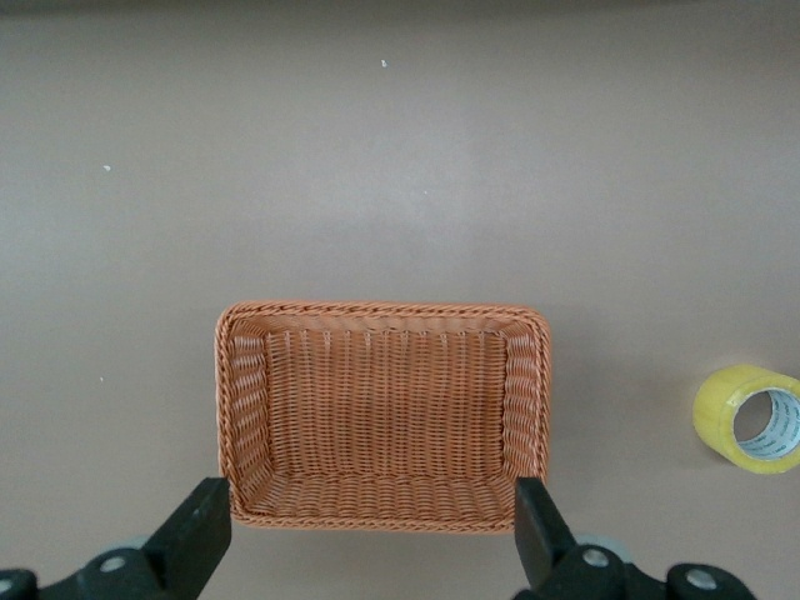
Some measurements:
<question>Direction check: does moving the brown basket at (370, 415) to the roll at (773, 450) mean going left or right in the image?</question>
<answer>right</answer>
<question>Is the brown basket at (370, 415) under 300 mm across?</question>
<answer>Yes.</answer>
